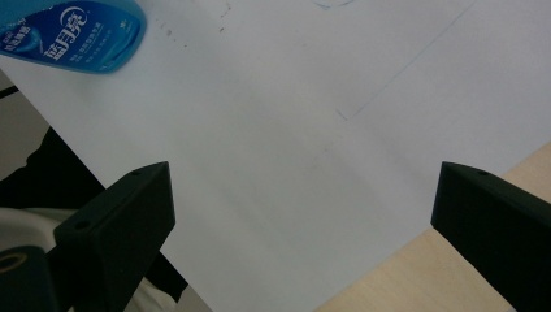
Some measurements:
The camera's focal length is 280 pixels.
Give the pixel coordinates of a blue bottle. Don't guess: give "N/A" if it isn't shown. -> [78, 35]
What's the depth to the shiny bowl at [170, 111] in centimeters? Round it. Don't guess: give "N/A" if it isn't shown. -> N/A
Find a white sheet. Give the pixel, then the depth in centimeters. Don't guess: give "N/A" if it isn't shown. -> [293, 130], 31 cm
